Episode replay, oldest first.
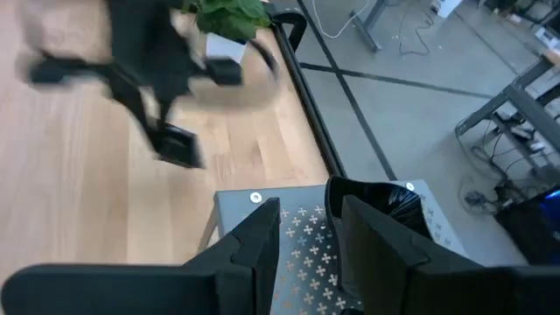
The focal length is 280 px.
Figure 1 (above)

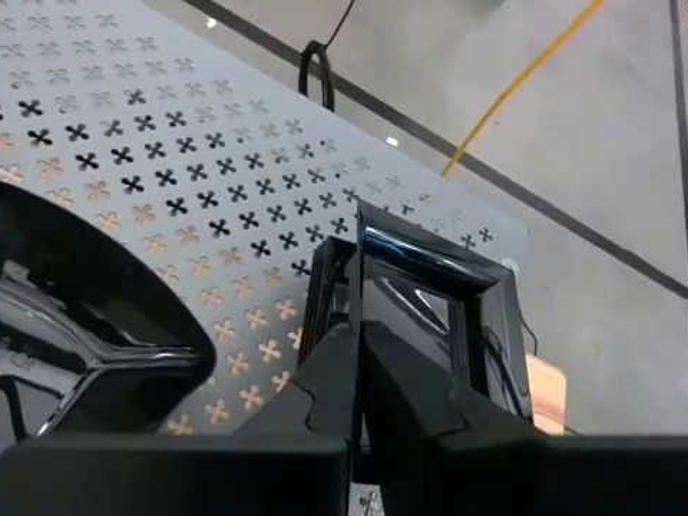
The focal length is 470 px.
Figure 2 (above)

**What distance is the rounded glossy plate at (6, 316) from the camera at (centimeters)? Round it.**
Approximately 11 centimeters.

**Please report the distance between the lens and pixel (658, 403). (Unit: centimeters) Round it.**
Approximately 174 centimeters.

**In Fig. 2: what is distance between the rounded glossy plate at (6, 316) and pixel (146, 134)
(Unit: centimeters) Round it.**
Approximately 8 centimeters.

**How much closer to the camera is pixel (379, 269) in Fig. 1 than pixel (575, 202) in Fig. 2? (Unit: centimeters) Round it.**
190 centimeters.

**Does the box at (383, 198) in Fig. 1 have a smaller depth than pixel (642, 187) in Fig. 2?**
Yep.

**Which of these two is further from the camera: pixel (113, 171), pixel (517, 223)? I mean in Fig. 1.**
Pixel (517, 223).

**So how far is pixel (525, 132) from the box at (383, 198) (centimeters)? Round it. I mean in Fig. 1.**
Approximately 284 centimeters.

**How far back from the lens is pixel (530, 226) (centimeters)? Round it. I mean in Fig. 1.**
Approximately 183 centimeters.

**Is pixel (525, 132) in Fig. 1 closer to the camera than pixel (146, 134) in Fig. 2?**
Nope.

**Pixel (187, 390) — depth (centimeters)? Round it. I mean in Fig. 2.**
Approximately 13 centimeters.

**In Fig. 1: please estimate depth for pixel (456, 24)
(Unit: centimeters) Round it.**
Approximately 442 centimeters.

